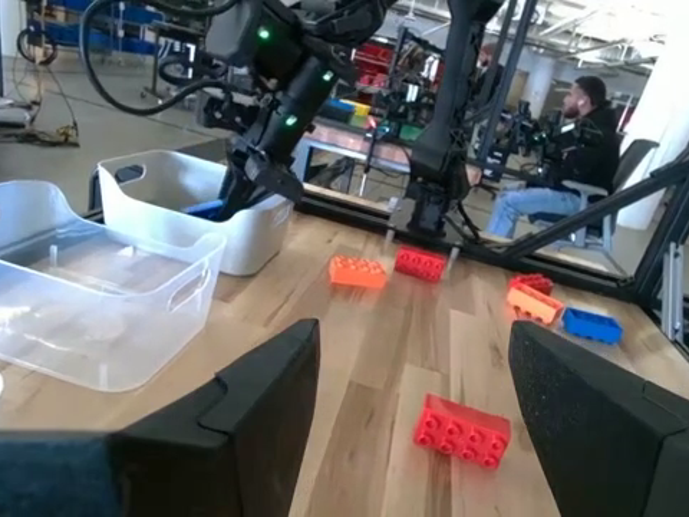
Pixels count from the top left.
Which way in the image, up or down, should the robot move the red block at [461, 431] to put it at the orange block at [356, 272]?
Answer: Up
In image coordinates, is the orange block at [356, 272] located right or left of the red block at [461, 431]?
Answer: Left
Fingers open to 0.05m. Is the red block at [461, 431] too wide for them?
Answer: Nope
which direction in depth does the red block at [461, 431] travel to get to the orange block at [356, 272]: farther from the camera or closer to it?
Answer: Farther
